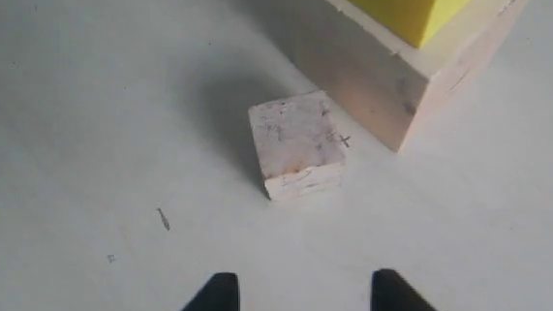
Operator: Set the gripper width for the smallest cube: how wide is it?
Robot: 39 millimeters.
